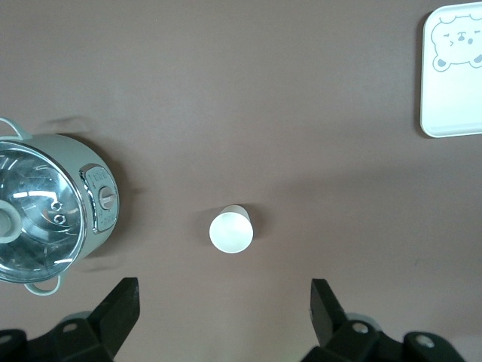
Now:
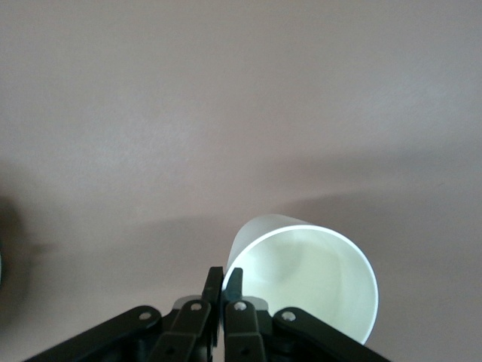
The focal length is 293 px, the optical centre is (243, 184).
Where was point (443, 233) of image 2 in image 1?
[371, 177]
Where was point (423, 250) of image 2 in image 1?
[359, 188]
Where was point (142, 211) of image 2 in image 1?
[195, 168]
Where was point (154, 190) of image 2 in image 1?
[202, 155]
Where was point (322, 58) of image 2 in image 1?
[299, 75]
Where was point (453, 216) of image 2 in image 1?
[377, 168]
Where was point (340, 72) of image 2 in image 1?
[310, 83]
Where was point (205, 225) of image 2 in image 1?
[232, 175]
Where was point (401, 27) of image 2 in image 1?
[346, 55]
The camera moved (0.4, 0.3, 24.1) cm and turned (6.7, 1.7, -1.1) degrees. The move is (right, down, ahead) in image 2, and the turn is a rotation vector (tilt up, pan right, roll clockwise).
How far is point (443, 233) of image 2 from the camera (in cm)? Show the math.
Same point in image 1: (371, 177)
Lens distortion: small
Corrected for the turn = (371, 177) rotated by (-6.7, -1.7, 1.1) degrees = (361, 214)
Shift in x = 361 - 443 = -82 px
Pixels from centre = 361 - 243 = 118 px
Depth = (focal length · move right - pixels from centre · move ahead) / shift = (293 · 0.4 - 118 · 24.1) / (-82) = (117.2 - 2843.8) / (-82) = -2726.6 / (-82) = 33.3 cm
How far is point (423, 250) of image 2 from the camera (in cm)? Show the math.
Same point in image 1: (359, 188)
Lens distortion: small
Corrected for the turn = (359, 188) rotated by (-6.7, -1.7, 1.1) degrees = (350, 224)
Shift in x = 350 - 423 = -73 px
Pixels from centre = 350 - 243 = 107 px
Depth = (focal length · move right - pixels from centre · move ahead) / shift = (293 · 0.4 - 107 · 24.1) / (-73) = (117.2 - 2578.7) / (-73) = -2461.5 / (-73) = 33.7 cm
